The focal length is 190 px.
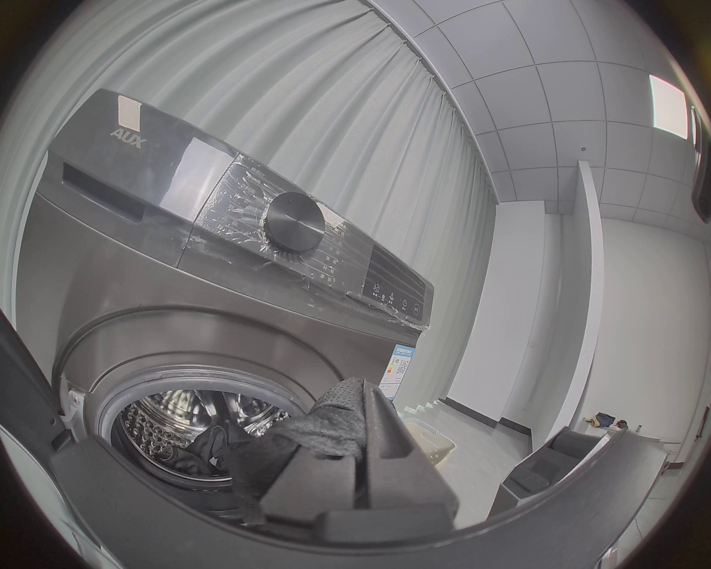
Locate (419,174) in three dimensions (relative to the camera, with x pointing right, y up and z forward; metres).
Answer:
(0.424, 0.716, 1.123)

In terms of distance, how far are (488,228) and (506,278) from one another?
2.272 ft

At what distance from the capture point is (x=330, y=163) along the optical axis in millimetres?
755

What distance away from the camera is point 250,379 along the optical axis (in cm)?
18.3

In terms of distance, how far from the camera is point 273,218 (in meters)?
0.157

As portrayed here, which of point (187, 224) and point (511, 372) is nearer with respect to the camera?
point (187, 224)

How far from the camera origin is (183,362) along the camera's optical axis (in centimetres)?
14.3

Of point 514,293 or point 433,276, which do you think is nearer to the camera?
point 433,276

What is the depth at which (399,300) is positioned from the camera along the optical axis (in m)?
0.287

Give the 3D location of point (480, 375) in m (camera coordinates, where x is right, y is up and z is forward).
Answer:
(1.463, -1.069, 1.859)

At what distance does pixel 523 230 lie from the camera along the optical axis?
2.033 m

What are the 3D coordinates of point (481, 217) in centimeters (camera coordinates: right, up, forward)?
(148.6, 78.0, 194.0)

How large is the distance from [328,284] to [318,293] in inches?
0.59

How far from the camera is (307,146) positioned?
68.1 centimetres

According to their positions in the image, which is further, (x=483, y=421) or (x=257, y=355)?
(x=483, y=421)

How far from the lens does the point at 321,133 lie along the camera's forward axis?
0.705 metres

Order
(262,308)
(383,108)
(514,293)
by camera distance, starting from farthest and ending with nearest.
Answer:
1. (514,293)
2. (383,108)
3. (262,308)

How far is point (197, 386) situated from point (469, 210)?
2.193 m

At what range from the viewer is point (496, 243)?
7.404 ft

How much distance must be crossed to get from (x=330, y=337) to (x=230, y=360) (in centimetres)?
11.6

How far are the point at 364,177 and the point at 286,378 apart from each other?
92.9 centimetres

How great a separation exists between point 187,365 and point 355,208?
85.7cm

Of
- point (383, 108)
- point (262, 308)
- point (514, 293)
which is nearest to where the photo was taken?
point (262, 308)
